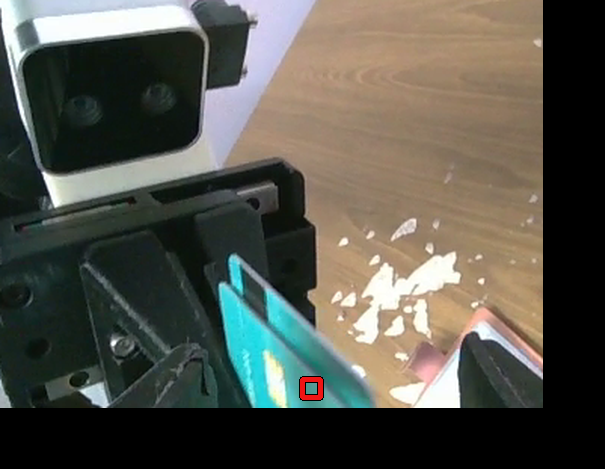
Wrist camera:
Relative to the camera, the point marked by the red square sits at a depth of 0.097 meters.
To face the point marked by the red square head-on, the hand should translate 0.004 meters to the left and 0.004 meters down.
